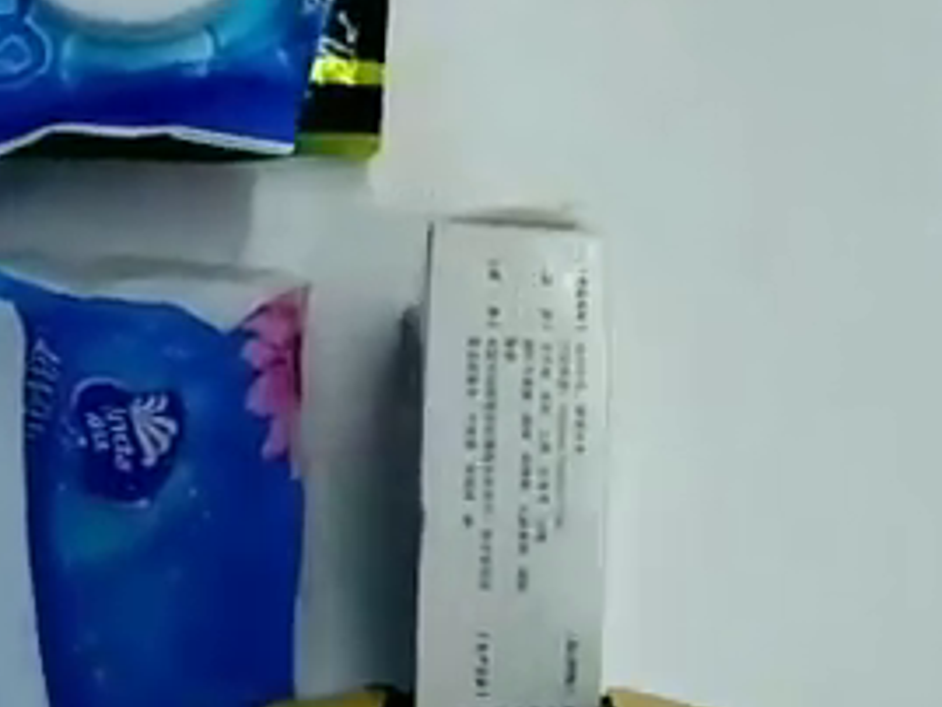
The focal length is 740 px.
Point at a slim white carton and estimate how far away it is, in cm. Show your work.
Position in the image: (506, 572)
Edges: (419, 580), (605, 586)
Apparent size = √((605 - 419)² + (586 - 580)²) = 186 px
True size ≈ 2.7 cm
Distance from the camera = focal length · true size / apparent size = 740 · 2.7 / 186 = 10.7 cm
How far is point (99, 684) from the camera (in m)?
0.086
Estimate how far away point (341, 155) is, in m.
0.167
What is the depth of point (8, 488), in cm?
8.5
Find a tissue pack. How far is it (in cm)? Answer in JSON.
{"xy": [68, 554], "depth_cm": 8.7}
